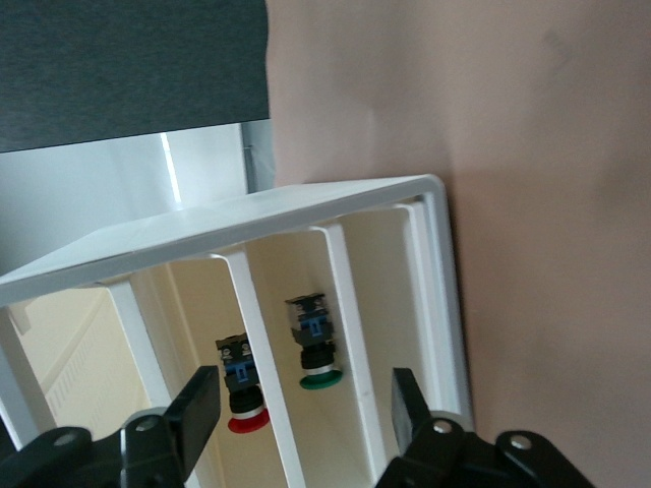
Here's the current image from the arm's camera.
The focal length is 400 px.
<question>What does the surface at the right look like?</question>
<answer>Plain, pinkish-brown surface</answer>
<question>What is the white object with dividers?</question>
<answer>It is a white plastic tray or bin split into compartments.</answer>
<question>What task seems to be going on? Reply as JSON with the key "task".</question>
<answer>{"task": "picking or sorting push buttons in a divided container"}</answer>
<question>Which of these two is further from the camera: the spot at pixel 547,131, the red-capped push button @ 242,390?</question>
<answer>The red-capped push button @ 242,390</answer>
